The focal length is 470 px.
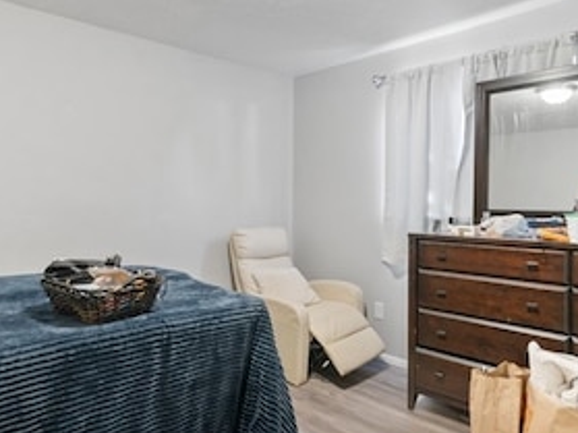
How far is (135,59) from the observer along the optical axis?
132 inches

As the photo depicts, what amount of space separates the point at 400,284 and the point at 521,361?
4.00ft

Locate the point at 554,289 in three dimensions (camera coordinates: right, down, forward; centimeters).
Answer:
(124, 34, 206)

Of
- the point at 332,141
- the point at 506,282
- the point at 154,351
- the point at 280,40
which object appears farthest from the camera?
the point at 332,141

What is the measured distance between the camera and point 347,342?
3.09m

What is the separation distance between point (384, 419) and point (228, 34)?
262cm

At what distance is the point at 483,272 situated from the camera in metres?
2.34

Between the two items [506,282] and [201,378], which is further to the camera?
[506,282]

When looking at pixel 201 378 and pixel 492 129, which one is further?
pixel 492 129

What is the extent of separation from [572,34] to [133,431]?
2817 millimetres

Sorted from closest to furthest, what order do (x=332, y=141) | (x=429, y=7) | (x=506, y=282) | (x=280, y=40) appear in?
(x=506, y=282) < (x=429, y=7) < (x=280, y=40) < (x=332, y=141)

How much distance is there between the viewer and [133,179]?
11.1ft

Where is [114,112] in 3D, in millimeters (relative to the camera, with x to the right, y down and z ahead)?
(-1149, -703, 3274)

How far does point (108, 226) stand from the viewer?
328 centimetres

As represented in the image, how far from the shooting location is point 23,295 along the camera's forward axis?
2083mm

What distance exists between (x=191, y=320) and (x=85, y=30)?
2291 mm

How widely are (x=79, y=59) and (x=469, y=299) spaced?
280cm

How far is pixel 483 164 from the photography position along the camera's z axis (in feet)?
9.25

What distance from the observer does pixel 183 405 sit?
5.73 ft

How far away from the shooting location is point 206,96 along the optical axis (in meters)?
3.71

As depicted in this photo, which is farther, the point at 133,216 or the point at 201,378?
the point at 133,216

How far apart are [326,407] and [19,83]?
2.63m

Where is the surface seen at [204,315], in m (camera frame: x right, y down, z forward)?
(-0.31, 0.38, 1.82)
